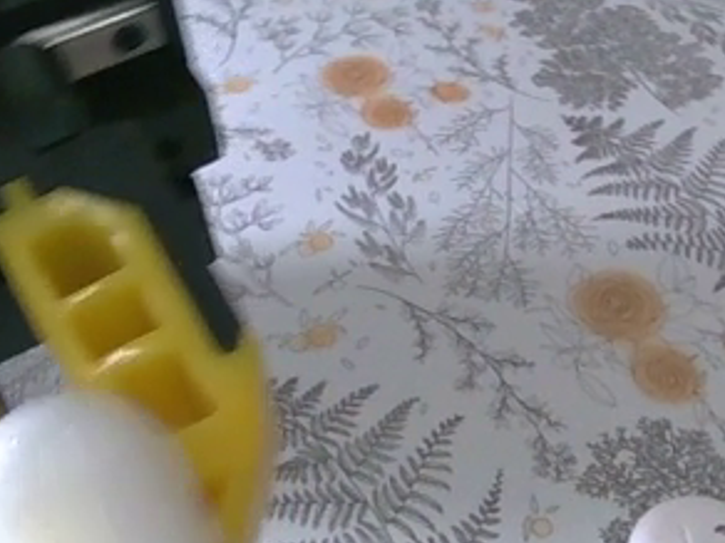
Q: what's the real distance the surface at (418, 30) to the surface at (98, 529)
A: Roughly 0.513 m
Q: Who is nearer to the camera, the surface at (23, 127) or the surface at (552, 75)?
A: The surface at (23, 127)
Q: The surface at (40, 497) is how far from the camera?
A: Roughly 0.107 m
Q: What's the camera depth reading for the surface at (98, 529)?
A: Roughly 0.106 m
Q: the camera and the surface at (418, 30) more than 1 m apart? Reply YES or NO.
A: NO
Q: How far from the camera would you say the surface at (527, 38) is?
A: Roughly 0.575 m
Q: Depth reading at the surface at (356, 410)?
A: Roughly 0.389 m
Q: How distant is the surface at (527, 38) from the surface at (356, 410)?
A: Roughly 0.288 m
